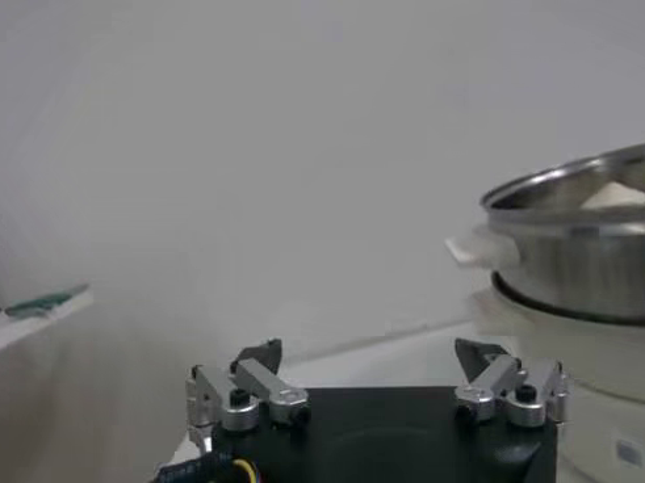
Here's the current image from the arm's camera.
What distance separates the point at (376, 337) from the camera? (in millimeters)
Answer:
about 682 millimeters
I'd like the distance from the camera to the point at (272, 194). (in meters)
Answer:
about 0.656 meters
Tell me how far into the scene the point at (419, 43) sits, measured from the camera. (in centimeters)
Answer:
about 59.5 centimeters
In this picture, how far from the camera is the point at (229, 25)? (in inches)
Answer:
about 24.2 inches
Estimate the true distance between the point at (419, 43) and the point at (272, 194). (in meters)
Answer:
about 0.300 meters
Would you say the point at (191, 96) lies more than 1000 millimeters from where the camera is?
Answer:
no
